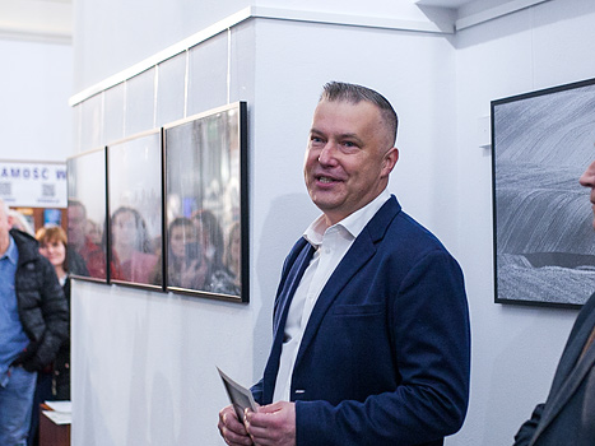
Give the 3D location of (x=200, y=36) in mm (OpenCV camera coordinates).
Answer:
(-292, -563, 3282)

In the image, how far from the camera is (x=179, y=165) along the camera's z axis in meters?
3.50

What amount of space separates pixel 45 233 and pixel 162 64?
336 centimetres

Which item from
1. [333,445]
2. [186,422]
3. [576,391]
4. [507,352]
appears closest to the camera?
[576,391]

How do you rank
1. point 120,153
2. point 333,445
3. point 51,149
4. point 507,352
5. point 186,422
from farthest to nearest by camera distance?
point 51,149
point 120,153
point 186,422
point 507,352
point 333,445

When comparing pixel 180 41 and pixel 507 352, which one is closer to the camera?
pixel 507 352

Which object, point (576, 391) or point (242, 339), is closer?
point (576, 391)

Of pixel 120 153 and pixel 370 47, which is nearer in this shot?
pixel 370 47

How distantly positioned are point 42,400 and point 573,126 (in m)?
4.62

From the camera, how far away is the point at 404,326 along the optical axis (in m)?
2.18

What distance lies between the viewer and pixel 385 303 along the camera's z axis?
2.22m

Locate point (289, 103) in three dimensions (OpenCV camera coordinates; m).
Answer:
(-0.02, -0.32, 2.94)

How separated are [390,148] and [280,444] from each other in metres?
0.70

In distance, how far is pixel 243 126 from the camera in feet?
9.64

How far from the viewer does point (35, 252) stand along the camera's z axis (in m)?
5.89

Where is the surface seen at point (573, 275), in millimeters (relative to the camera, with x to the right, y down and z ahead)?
(667, 128, 2565)

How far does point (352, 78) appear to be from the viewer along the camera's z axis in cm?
301

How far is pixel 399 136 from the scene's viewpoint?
9.97ft

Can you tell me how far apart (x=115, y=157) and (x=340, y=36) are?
4.90 ft

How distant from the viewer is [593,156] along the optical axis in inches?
99.0

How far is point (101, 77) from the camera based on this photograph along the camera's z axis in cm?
452

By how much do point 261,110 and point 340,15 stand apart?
1.17ft

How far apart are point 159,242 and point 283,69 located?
40.2 inches
